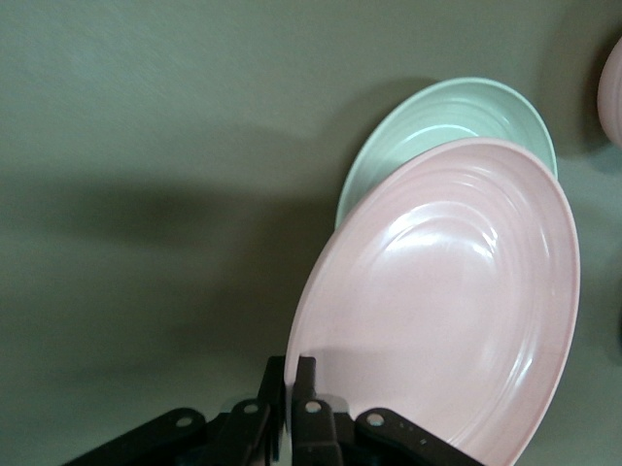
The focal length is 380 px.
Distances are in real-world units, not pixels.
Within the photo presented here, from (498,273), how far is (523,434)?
0.301 ft

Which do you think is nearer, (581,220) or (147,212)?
(147,212)

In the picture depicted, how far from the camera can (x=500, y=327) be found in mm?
198

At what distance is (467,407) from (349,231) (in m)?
0.13

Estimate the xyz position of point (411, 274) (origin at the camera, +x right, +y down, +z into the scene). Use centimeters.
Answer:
(4.4, 1.7, 17.0)

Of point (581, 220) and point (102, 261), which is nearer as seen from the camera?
point (102, 261)

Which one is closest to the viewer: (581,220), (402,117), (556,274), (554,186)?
(554,186)

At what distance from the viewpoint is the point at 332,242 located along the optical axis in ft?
0.47

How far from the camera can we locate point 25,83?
0.17 m

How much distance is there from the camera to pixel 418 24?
24.4 centimetres

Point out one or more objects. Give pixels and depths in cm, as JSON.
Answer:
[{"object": "pink plate", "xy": [447, 302], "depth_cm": 18.2}]

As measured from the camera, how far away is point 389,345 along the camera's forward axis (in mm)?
174

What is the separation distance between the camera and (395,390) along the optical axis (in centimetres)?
18.0

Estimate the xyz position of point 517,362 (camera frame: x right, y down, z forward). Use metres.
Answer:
(0.112, 0.069, 0.205)

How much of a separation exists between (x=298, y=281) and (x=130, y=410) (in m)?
0.13

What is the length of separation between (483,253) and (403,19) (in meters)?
0.16

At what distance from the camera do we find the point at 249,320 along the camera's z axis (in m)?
0.25

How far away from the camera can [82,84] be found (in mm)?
182
